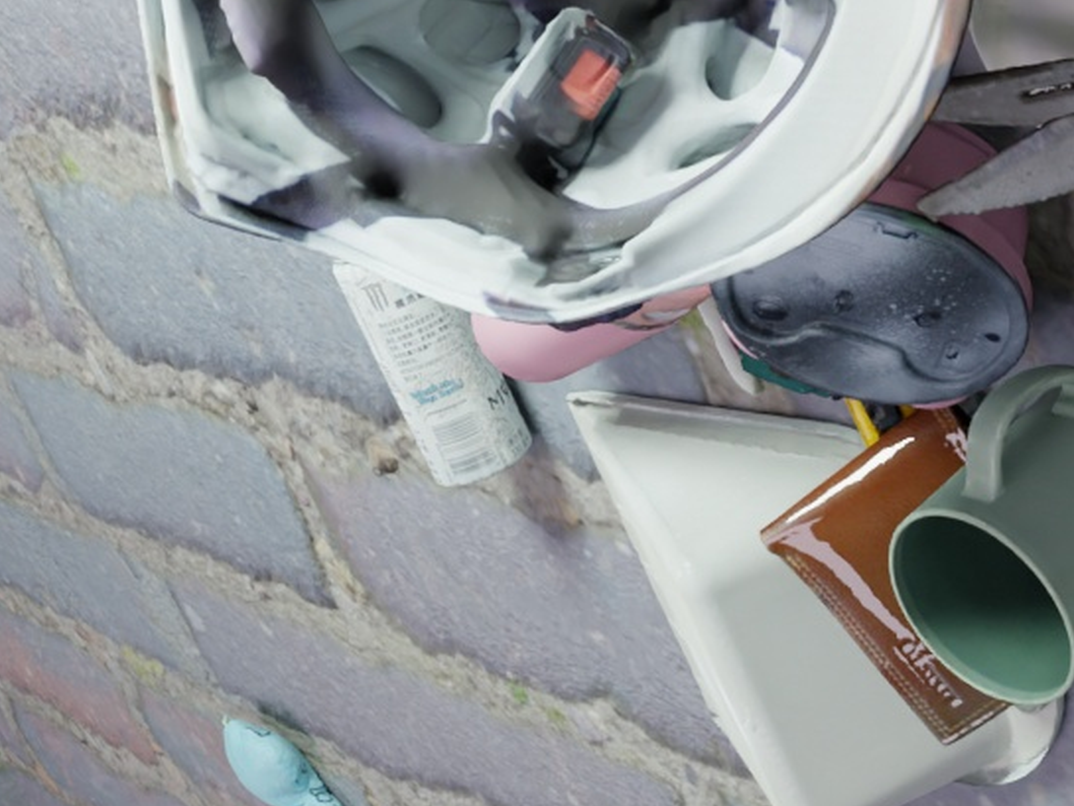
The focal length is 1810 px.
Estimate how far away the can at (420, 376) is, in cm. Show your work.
Edge pixels: (355, 266), (464, 486)
Physical span ≈ 13.3 cm
Apparent span = √((464 - 355)² + (486 - 266)²) = 246 px
Depth = focal length · physical span / apparent span = 1810 · 13.3 / 246 = 97.9 cm
